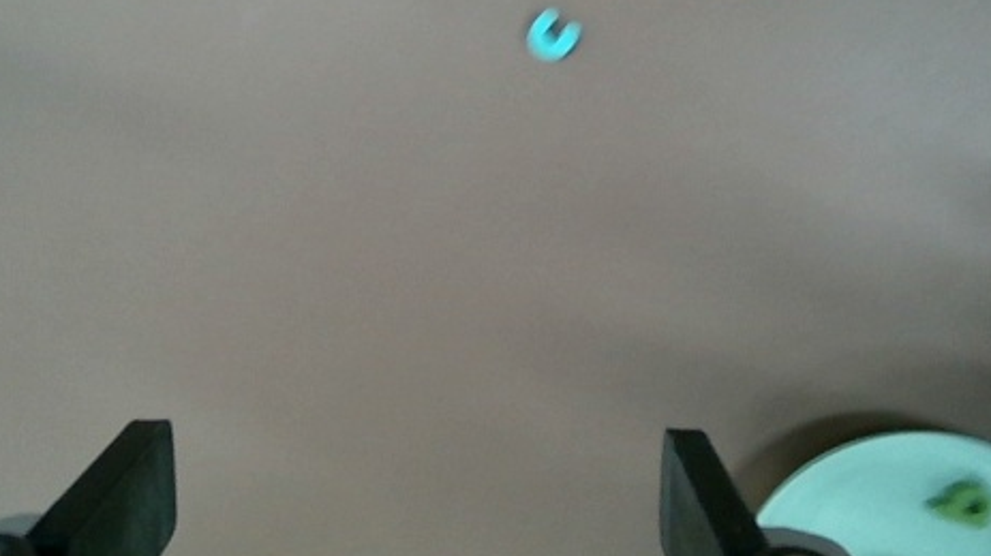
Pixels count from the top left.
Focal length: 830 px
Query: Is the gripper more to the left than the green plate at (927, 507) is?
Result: Yes
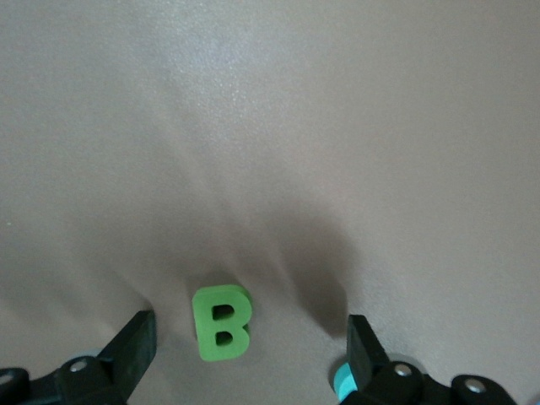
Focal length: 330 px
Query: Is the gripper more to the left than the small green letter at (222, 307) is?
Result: No
